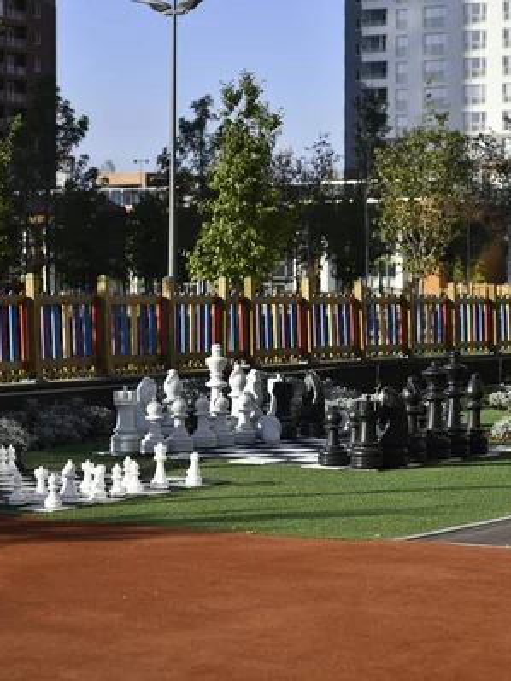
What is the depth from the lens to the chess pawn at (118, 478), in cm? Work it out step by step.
Opposite edges: (117, 463), (117, 497)
Actual size across the line of sight ≈ 34.4 cm
Size in pixels = 497 - 463 = 34 px
Focal length ≈ 1620 px
Distance from the camera = focal length × actual size / size in pixels = 1620 × 34.4 / 34 = 1639.1 cm
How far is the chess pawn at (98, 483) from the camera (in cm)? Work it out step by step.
Opposite edges: (98, 464), (98, 501)
Actual size across the line of sight ≈ 37.5 cm
Size in pixels = 501 - 464 = 37 px
Distance from the camera = focal length × actual size / size in pixels = 1620 × 37.5 / 37 = 1641.9 cm
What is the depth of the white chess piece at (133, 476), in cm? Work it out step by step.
Opposite edges: (127, 457), (136, 494)
Actual size across the line of sight ≈ 39.2 cm
Size in pixels = √((136 - 127)² + (494 - 457)²) = 38 px
Distance from the camera = focal length × actual size / size in pixels = 1620 × 39.2 / 38 = 1671.2 cm
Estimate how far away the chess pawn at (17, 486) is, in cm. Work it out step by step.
Opposite edges: (16, 471), (11, 505)
Actual size across the line of sight ≈ 34.5 cm
Size in pixels = √((16 - 11)² + (505 - 471)²) = 34 px
Distance from the camera = focal length × actual size / size in pixels = 1620 × 34.5 / 34 = 1643.8 cm
